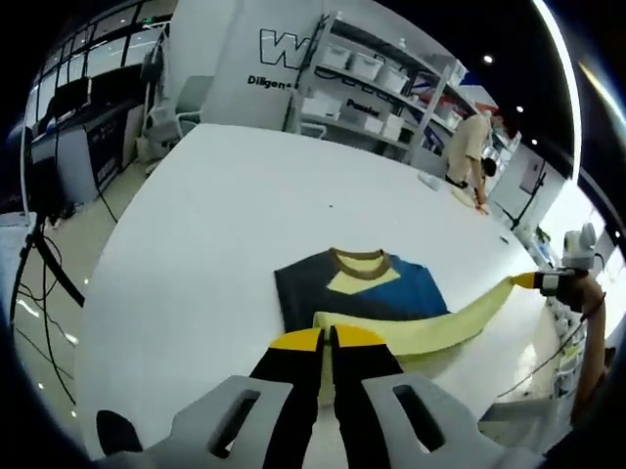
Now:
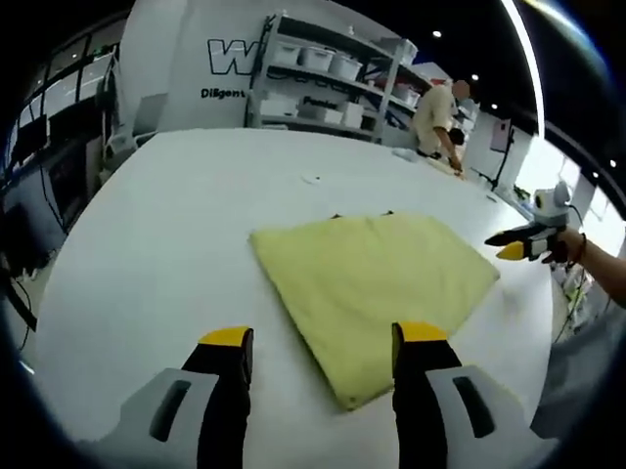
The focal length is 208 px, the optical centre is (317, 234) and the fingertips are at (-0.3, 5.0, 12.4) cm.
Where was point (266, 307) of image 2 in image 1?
[275, 324]
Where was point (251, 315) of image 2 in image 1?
[263, 329]
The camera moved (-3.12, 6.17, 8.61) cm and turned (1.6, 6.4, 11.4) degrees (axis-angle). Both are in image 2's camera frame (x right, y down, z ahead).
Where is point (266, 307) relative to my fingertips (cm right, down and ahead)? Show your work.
In image 1: (275, 324)
Lens distortion: too large to triangulate
Depth by eye ≈ 16.8 cm
Right of the camera ≈ -4.4 cm
Down from the camera ≈ 6.3 cm
Offset = (right, down, depth) - fingertips = (-4.4, 6.3, 16.8) - (-0.3, 5.0, 12.4) = (-4.1, 1.3, 4.4) cm
Would closing now pinch that exact spot? no
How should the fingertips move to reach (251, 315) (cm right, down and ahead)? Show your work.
In image 1: (263, 329)
Lens distortion: too large to triangulate
Depth by eye ≈ 15.8 cm
Right of the camera ≈ -5.5 cm
Down from the camera ≈ 6.7 cm
Offset = (right, down, depth) - fingertips = (-5.5, 6.7, 15.8) - (-0.3, 5.0, 12.4) = (-5.2, 1.7, 3.4) cm
Would closing now pinch that exact spot? no
